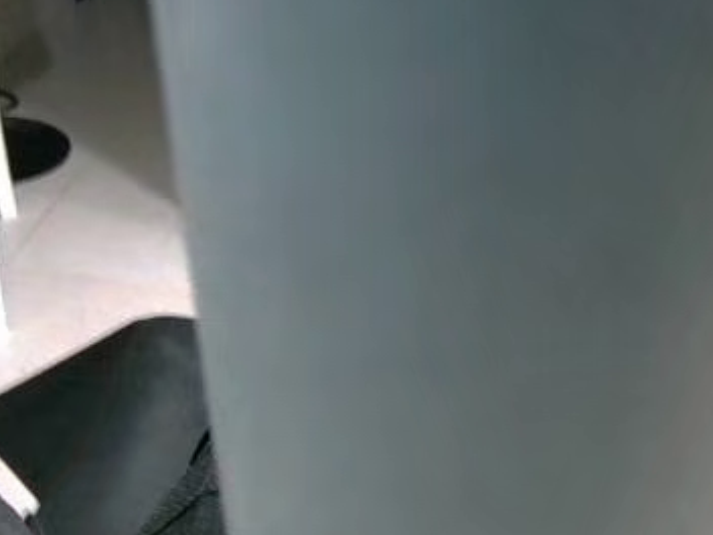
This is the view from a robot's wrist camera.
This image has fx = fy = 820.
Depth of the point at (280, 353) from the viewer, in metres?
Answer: 0.057 m
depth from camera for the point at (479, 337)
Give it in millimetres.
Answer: 49 mm
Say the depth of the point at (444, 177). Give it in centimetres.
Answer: 4.7 cm
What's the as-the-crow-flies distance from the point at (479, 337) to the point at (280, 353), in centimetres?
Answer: 1.5 cm
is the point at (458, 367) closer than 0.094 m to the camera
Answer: yes
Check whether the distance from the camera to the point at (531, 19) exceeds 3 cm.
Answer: yes
